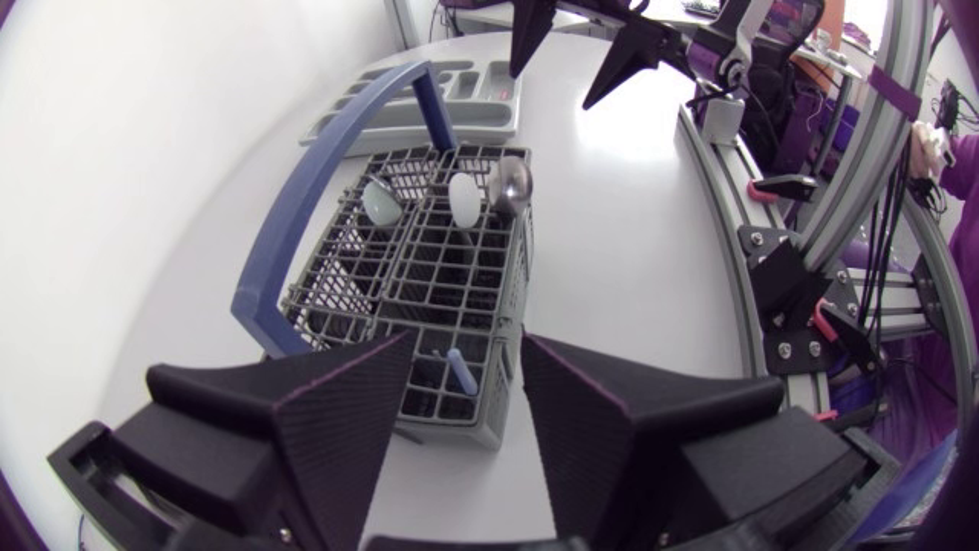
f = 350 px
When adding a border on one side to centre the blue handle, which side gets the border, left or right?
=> left
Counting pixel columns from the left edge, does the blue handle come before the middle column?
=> yes
